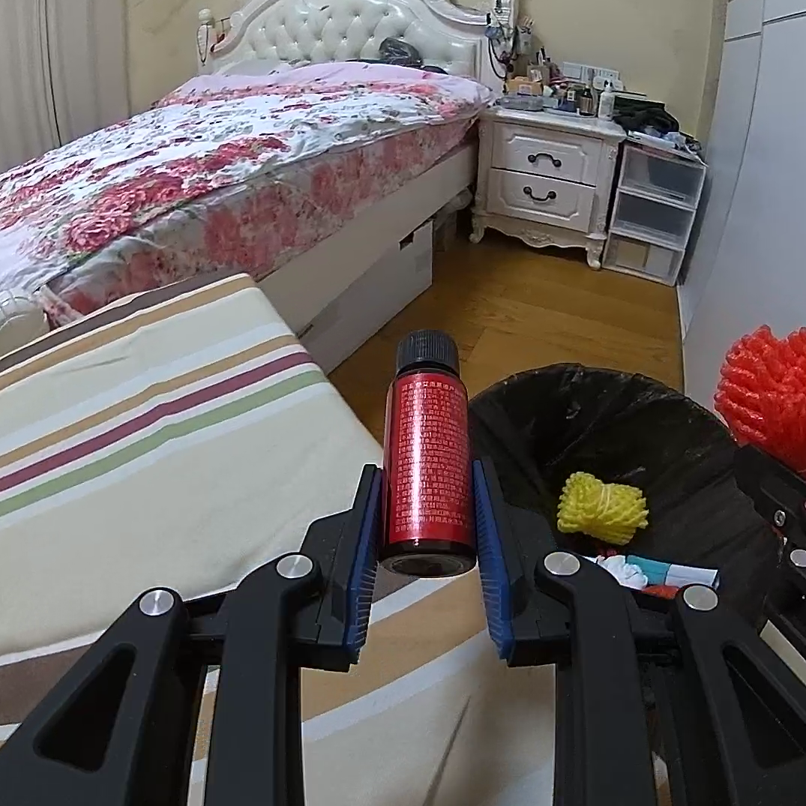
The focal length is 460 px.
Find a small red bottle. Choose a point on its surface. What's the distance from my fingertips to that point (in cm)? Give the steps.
Where the fingertips would meet: pixel (426, 484), depth ≈ 13.1 cm
Small red bottle: pixel (426, 461), depth ≈ 11.0 cm
Forward = object depth - fingertip depth = 11.0 - 13.1 = -2.1 cm
Right of the fingertips ≈ 0.0 cm
Down from the fingertips ≈ -1.1 cm
Total distance = √(forward² + right² + down²) = √((-2.1)² + 0.0² + (-1.1)²) = 2.4 cm
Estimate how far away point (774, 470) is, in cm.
11.7
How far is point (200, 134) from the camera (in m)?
0.921
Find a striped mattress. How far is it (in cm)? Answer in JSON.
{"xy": [68, 461], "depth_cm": 20.0}
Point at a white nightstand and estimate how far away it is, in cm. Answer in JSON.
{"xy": [548, 176], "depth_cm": 155.8}
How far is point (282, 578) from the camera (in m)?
0.071
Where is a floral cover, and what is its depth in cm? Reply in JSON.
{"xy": [241, 161], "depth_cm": 70.8}
